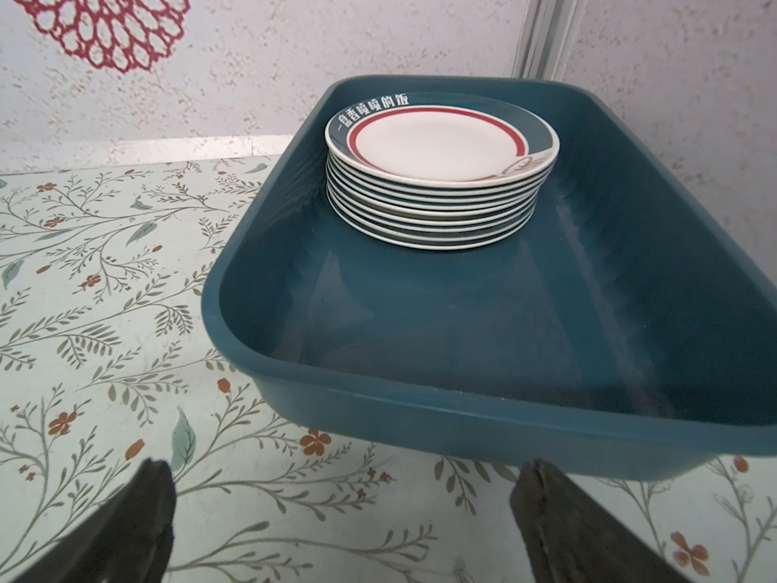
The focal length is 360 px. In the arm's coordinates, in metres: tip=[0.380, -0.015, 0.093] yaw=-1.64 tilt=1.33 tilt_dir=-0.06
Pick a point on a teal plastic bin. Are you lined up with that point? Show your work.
Teal plastic bin: pixel (539, 321)
Where the gripper would land if it went straight down: (357, 572)
Gap right in the image ≈ 0.121 m
Gap up in the image ≈ 0.120 m
Image right, in the arm's axes = (cos(yaw), sin(yaw)) = (cos(-1.64), sin(-1.64)) = (-0.069, -0.998)
Image up, in the arm's axes = (-sin(yaw), cos(yaw)) = (0.998, -0.069)
Move = gap right · image right + gap up · image up = 0.121 · (-0.069, -0.998) + 0.120 · (0.998, -0.069) = (0.111, -0.129) m
Target = tip + move = (0.380, -0.015) + (0.111, -0.129) = (0.491, -0.144) m
Length of the move = √(0.111² + (-0.129)²) = 0.170 m
Lined up (within 0.02 m)? 0.170 ≥ 0.02, so no
